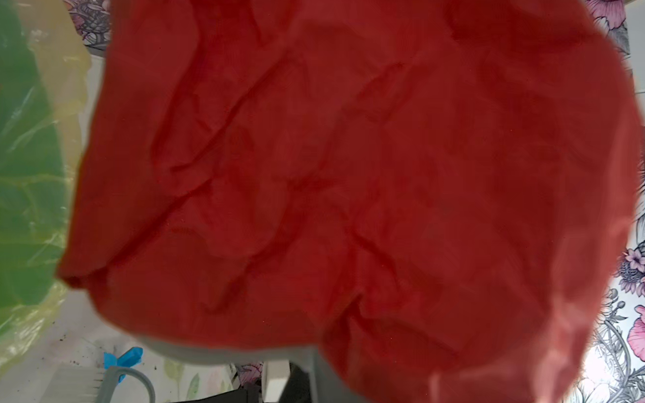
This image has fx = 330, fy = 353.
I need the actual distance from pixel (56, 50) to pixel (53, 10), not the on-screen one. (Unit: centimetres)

roughly 1.9 cm

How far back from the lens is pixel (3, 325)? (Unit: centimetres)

roughly 14.1 cm

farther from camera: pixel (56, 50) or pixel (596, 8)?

pixel (596, 8)

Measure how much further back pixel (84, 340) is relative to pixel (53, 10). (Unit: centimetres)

roughly 28.8 cm

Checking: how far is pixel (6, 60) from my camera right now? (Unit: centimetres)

roughly 16.6 cm

